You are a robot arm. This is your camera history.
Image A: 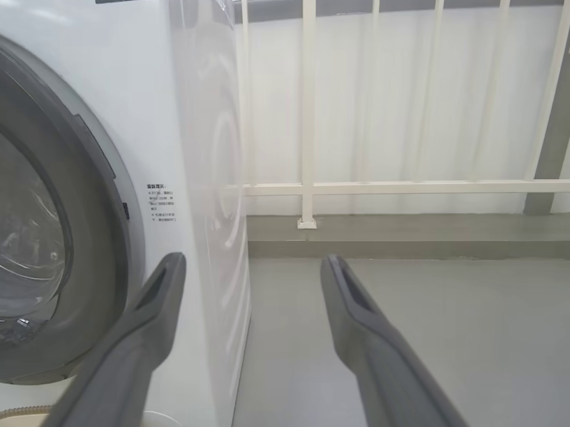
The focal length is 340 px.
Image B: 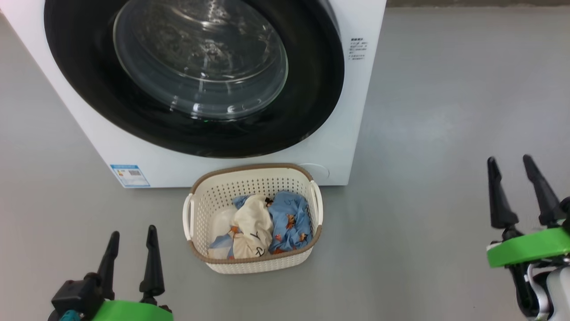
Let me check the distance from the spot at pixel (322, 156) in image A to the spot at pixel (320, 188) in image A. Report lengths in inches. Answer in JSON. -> {"answer_in": 5.3}
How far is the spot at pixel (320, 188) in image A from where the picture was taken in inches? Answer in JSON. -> {"answer_in": 52.7}
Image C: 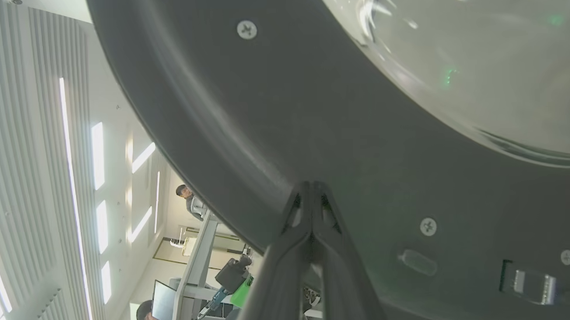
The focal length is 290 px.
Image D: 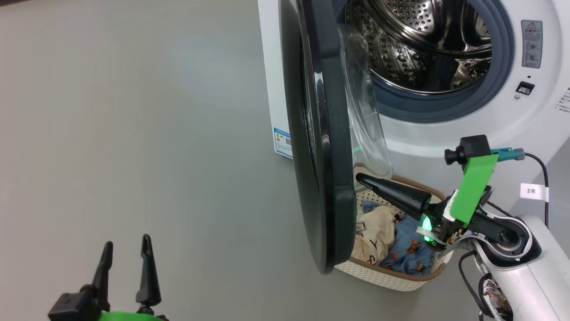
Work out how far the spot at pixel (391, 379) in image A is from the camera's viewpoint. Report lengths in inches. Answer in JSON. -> {"answer_in": 2.8}
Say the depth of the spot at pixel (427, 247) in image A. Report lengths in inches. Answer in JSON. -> {"answer_in": 49.0}
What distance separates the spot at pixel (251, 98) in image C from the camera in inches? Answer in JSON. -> {"answer_in": 4.4}
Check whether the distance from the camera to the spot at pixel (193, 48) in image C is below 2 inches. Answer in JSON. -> {"answer": false}
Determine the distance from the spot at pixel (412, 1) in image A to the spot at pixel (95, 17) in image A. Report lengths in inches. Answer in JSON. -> {"answer_in": 44.8}
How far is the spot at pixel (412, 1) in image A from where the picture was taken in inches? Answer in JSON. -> {"answer_in": 46.2}
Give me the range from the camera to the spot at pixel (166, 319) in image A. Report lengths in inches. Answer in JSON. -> {"answer_in": 3.2}
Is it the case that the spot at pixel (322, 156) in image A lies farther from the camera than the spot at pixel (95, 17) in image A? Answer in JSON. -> {"answer": true}
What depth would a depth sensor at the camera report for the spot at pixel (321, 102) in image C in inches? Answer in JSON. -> {"answer_in": 4.6}
